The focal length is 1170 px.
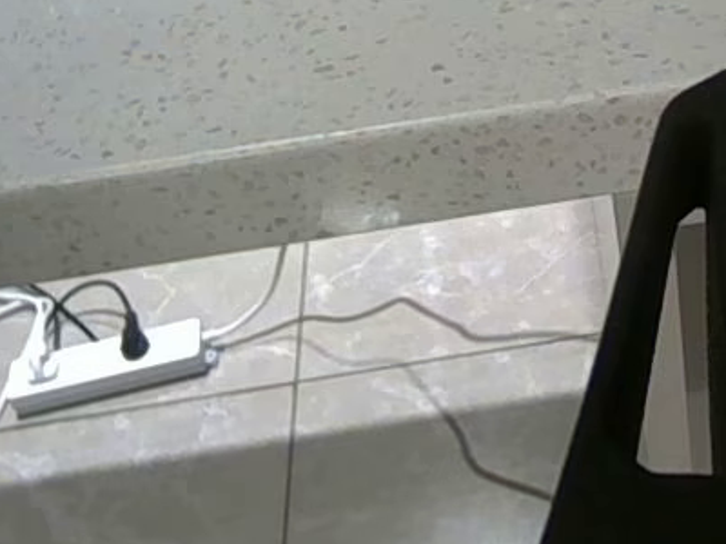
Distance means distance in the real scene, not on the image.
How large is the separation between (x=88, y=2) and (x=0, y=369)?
3.743ft

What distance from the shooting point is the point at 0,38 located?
15.85 inches

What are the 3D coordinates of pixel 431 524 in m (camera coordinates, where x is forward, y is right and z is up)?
(1.219, 0.073, -0.252)

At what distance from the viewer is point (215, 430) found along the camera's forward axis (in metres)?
1.357

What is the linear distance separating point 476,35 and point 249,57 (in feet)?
0.225

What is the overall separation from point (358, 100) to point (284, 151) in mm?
26

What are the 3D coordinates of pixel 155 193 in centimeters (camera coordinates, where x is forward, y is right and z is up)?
(34.8, -5.5, 2.2)

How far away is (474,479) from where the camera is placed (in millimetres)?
1236

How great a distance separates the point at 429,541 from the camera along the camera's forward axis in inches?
47.57

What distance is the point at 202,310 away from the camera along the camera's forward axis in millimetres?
1462

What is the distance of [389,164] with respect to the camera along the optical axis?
1.110 ft

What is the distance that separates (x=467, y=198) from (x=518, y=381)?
96.7cm

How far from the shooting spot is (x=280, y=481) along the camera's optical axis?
1.296 m

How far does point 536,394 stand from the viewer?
4.187 ft

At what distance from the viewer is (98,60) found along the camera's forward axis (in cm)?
38.5

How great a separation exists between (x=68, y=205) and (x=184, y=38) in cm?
6.6

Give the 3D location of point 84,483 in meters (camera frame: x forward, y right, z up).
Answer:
(1.361, -0.276, -0.217)
